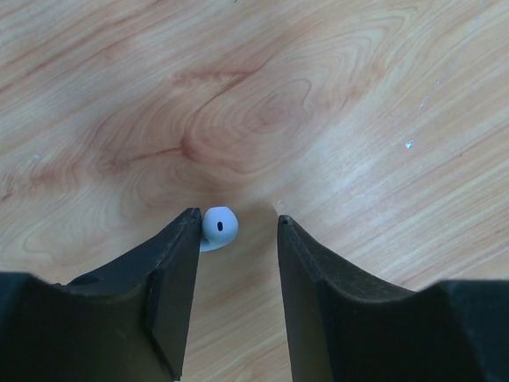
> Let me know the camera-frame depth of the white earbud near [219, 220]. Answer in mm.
145 millimetres.
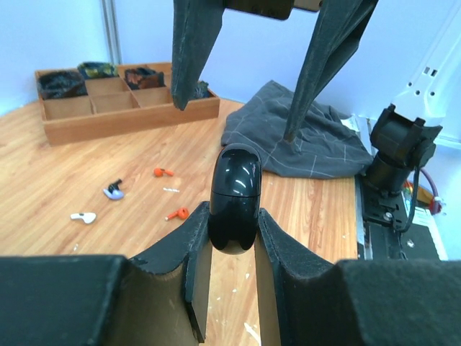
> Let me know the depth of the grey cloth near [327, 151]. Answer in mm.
544 millimetres.
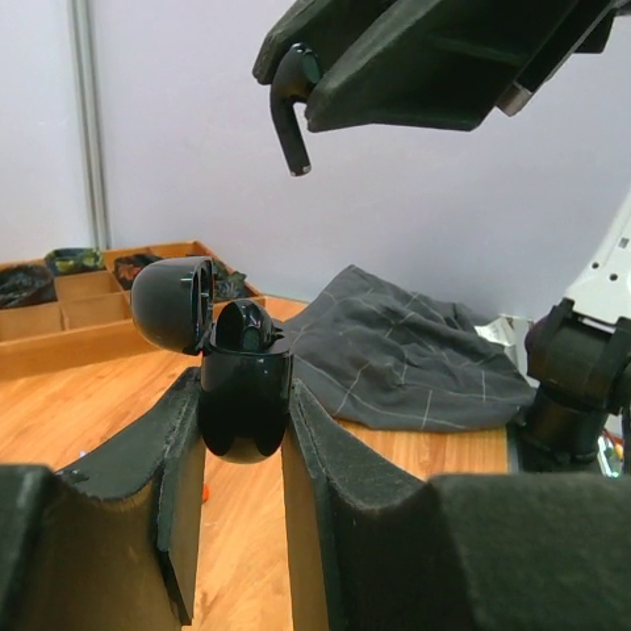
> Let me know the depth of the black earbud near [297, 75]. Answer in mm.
125 millimetres.
